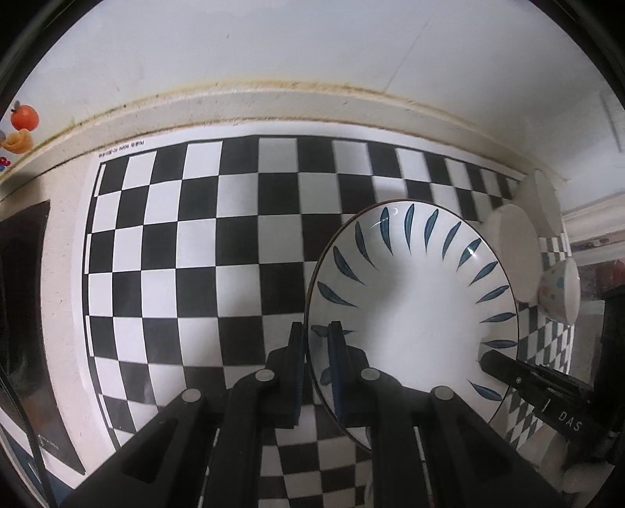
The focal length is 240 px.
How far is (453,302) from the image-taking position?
16.6cm

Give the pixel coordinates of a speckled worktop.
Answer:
[70,219]

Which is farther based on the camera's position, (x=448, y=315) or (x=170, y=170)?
(x=170, y=170)

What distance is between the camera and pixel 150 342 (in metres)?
0.188

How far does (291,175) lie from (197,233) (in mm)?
114

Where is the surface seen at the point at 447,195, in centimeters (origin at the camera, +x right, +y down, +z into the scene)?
(17.8, -9.6, 27.7)

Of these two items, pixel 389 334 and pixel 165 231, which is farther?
pixel 165 231

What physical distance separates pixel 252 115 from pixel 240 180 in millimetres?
81

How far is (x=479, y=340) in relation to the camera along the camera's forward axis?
15.5cm

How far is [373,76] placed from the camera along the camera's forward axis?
0.608ft

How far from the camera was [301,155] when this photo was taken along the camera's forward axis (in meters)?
0.245

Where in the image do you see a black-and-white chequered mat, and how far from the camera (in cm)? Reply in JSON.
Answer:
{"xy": [195, 242], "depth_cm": 21.3}

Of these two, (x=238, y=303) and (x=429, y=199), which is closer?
(x=238, y=303)

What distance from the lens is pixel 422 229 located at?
0.523 ft

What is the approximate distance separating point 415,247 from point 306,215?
116 mm

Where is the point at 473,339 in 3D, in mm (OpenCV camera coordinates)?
(129, 59, 157)

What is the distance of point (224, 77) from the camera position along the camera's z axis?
17.3cm

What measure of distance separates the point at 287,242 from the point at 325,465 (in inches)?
9.88

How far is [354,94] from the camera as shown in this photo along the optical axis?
21.5cm
